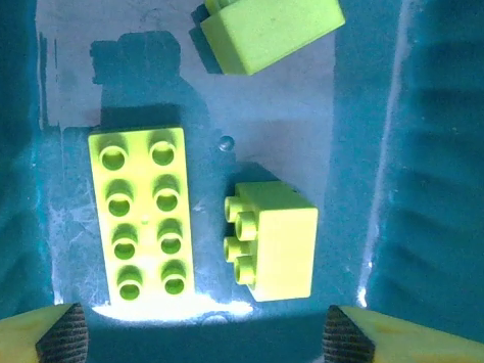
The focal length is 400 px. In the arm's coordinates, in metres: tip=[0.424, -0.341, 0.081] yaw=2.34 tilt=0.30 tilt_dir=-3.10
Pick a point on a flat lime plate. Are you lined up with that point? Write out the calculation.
Flat lime plate: pixel (140, 216)
Spot straight below the gripper: (177, 244)
Error right in the image ~ -0.012 m
Error up in the image ~ 0.009 m
Image right, in the arm's axes = (cos(yaw), sin(yaw)) = (cos(2.34), sin(2.34)) = (-0.696, 0.718)
Image up, in the arm's axes = (-sin(yaw), cos(yaw)) = (-0.718, -0.696)
Move = error right * image right + error up * image up = -0.012 * (-0.696, 0.718) + 0.009 * (-0.718, -0.696) = (0.002, -0.015) m
Goal = tip + move = (0.424, -0.341) + (0.002, -0.015) = (0.426, -0.356) m
Length of the move = sqrt(0.002**2 + (-0.015)**2) = 0.015 m
Lined up (within 0.02 m)? 0.015 < 0.02, so yes
